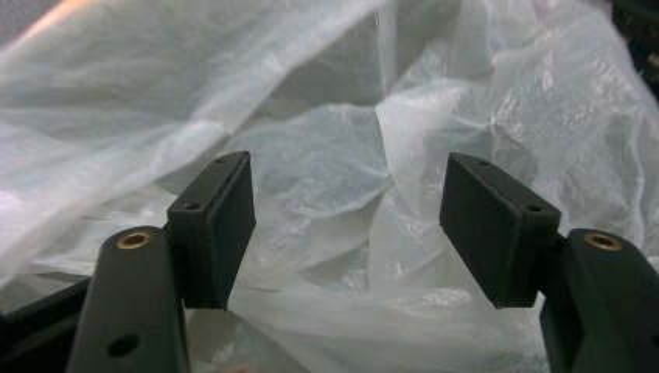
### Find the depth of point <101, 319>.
About 5.3 cm

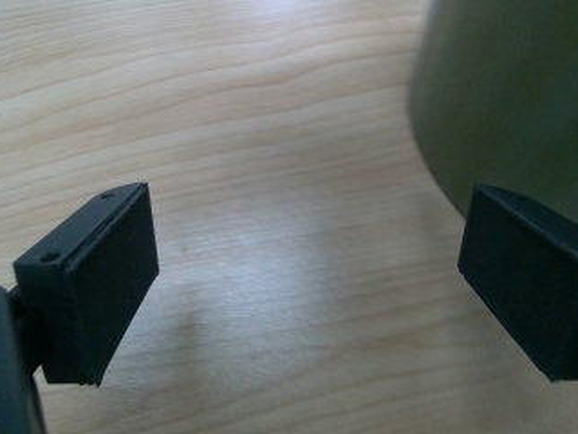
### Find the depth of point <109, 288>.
About 7.8 cm

